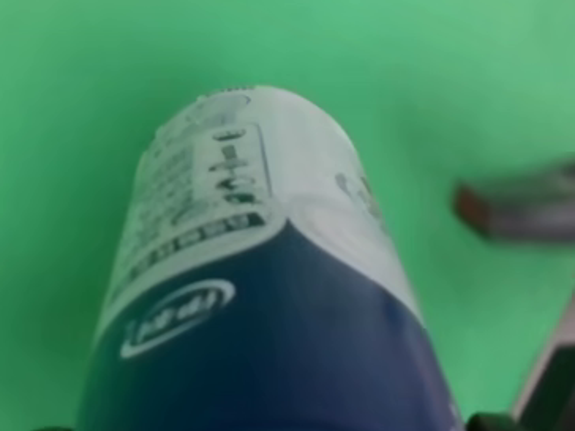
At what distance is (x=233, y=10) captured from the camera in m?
0.438

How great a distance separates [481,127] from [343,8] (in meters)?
0.108

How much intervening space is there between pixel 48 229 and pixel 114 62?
0.077 metres

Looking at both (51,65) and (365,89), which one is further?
(365,89)

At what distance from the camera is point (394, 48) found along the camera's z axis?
0.501 meters

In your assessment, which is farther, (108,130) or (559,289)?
(559,289)

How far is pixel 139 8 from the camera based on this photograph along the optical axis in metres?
0.407

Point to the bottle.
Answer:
(253, 349)

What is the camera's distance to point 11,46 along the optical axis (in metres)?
0.367

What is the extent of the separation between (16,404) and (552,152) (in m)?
0.353

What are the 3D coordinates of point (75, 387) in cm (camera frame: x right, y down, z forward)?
(-8.2, 6.6, 36.4)

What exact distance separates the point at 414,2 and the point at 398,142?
0.257 feet

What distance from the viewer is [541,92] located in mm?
573

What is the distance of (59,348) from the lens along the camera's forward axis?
36.2cm

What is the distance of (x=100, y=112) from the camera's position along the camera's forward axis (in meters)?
0.387

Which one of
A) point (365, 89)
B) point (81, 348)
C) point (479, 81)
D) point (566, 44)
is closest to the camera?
point (81, 348)

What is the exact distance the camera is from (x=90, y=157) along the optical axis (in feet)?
1.252

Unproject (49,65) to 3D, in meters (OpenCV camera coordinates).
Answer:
(-0.094, -0.059, 0.376)
